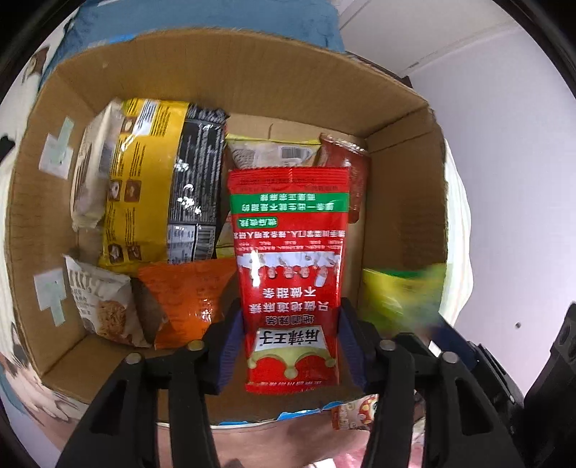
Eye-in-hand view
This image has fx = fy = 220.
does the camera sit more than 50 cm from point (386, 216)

No.

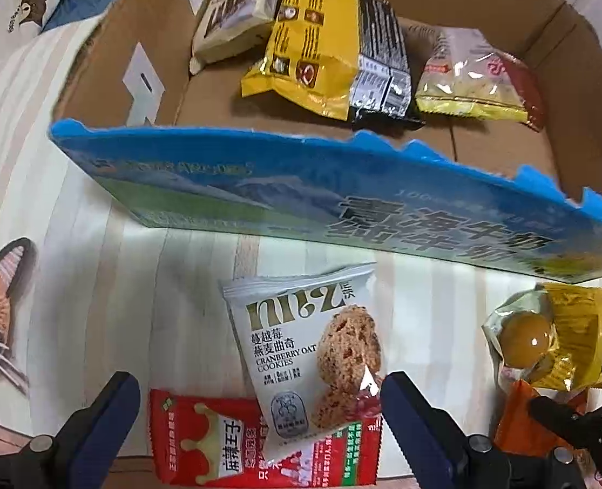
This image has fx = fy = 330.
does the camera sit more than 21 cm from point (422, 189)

No.

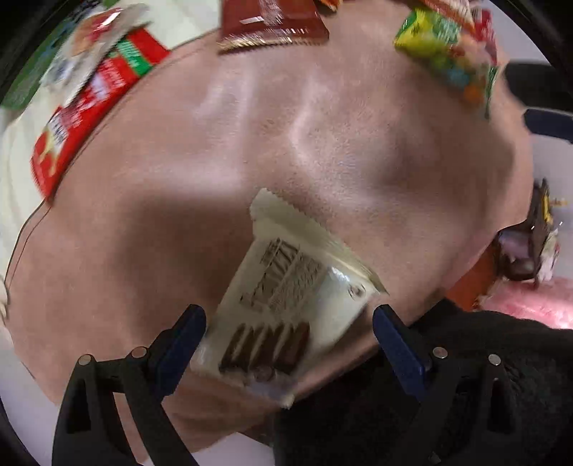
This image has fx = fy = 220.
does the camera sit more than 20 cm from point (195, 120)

No.

